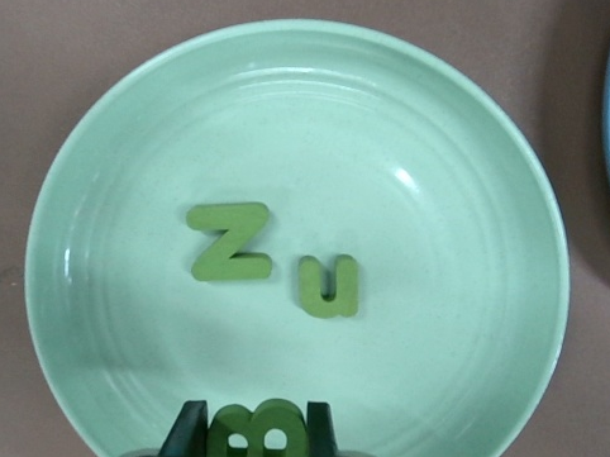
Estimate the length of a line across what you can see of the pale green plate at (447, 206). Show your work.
True size ≈ 19.0 cm
Edge pixels: (30, 230), (568, 265)
Size in pixels = √((568 - 30)² + (265 - 230)²) = 539 px
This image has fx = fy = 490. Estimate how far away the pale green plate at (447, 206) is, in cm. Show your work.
Distance = focal length × true size / size in pixels = 490 × 19.0 / 539 = 17.3 cm
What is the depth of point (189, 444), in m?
0.13
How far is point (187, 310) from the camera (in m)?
0.20
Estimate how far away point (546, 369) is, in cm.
17.7
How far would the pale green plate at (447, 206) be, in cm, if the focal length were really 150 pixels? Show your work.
Distance = focal length × true size / size in pixels = 150 × 19.0 / 539 = 5.3 cm
